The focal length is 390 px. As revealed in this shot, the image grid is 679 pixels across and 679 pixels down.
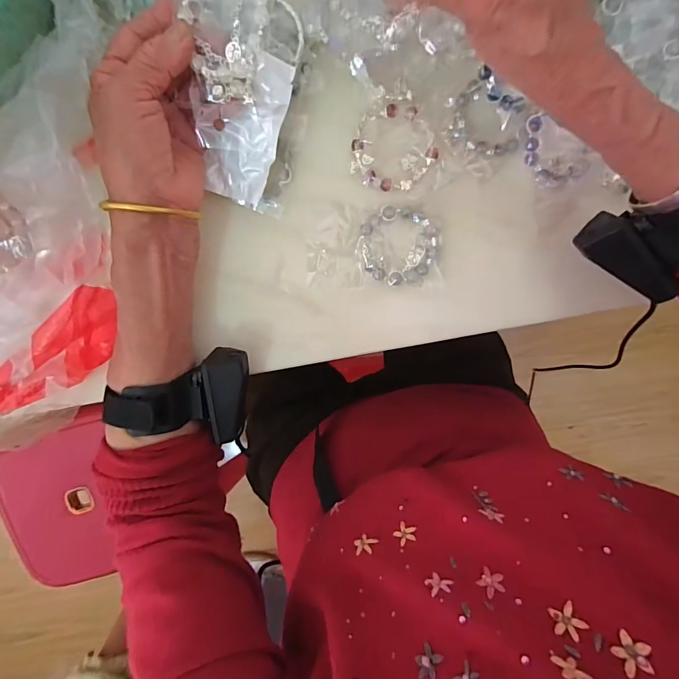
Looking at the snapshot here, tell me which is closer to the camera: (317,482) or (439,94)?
(439,94)

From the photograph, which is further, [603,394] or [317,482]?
[603,394]

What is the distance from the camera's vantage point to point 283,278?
1.017 feet

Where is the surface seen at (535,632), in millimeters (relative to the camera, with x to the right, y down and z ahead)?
(90, 135, 179)

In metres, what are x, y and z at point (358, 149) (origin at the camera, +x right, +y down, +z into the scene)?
(0.014, -0.143, 0.294)

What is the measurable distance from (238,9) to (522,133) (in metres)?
0.21

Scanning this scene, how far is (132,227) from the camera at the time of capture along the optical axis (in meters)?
0.24

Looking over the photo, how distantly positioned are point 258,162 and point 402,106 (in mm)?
115

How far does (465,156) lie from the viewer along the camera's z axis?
0.968 ft

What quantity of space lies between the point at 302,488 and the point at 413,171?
32.5 cm

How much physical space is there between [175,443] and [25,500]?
0.64 metres

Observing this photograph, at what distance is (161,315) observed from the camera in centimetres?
26.0

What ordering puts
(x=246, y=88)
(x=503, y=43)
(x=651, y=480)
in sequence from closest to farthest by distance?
1. (x=503, y=43)
2. (x=246, y=88)
3. (x=651, y=480)

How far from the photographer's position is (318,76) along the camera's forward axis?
0.29 metres

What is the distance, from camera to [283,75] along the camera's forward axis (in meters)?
0.26

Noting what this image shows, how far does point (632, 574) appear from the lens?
197mm

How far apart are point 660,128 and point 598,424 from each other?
4.120 ft

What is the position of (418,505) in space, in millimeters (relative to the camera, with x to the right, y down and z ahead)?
(56, 117, 274)

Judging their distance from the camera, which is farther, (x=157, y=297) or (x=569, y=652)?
(x=157, y=297)

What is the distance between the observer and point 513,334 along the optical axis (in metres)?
1.29

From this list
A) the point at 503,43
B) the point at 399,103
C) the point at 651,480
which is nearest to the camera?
the point at 503,43

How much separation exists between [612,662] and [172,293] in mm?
301

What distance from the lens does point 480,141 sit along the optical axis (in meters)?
0.29
